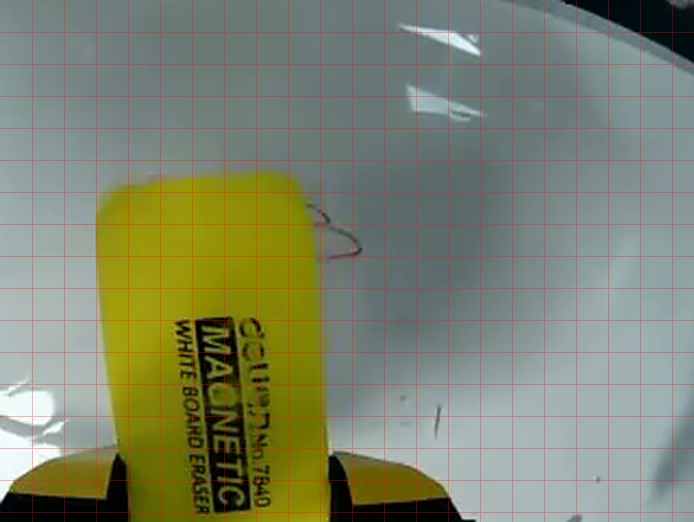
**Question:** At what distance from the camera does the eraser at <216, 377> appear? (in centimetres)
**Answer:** I'd estimate 9.1 cm.

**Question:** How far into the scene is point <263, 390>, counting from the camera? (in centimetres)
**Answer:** It's 9.4 cm away.

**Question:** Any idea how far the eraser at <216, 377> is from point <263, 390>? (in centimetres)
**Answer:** It comes to 1.1 cm.

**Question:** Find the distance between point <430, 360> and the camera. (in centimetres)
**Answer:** About 20.5 cm.

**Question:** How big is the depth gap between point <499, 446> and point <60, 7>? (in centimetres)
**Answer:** Around 5.1 cm, I think.

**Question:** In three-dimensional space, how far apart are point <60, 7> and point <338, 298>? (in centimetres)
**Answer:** Best guess: 19.2 cm.

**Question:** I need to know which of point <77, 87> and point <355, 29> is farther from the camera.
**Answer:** Looks like point <355, 29>.

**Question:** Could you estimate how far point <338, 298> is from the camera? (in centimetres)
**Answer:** 19.4 cm or so.

